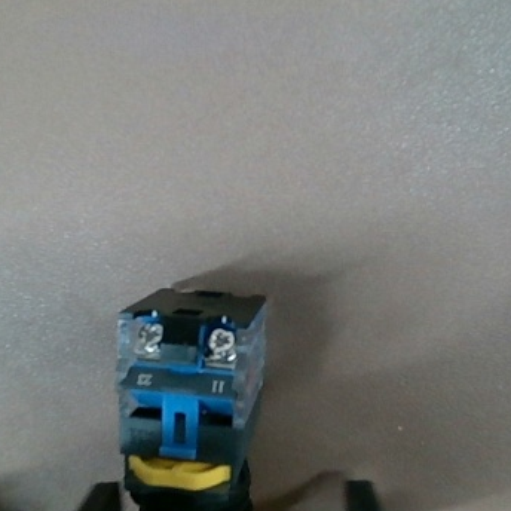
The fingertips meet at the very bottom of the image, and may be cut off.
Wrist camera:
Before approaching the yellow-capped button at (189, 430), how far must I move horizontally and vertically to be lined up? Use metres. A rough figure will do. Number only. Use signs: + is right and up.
[-0.01, 0.03]

